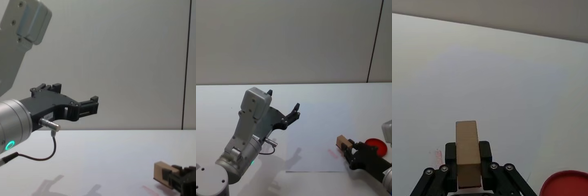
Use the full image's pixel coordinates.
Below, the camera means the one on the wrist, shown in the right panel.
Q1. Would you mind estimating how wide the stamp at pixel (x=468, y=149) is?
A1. 1.7 centimetres.

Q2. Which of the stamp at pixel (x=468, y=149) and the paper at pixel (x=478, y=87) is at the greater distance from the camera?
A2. The paper.

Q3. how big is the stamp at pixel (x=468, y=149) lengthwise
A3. 5.2 centimetres.

